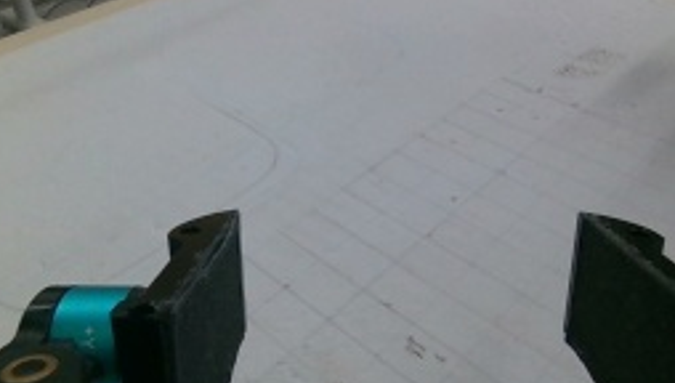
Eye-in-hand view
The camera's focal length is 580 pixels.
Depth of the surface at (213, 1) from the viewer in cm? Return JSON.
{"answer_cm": 44.3}
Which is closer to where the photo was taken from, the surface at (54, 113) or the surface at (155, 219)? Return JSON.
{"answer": "surface at (155, 219)"}
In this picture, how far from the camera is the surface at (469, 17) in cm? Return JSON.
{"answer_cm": 41.4}
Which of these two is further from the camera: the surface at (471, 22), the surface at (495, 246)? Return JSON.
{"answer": "surface at (471, 22)"}
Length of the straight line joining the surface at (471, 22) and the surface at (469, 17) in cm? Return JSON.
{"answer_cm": 1.0}
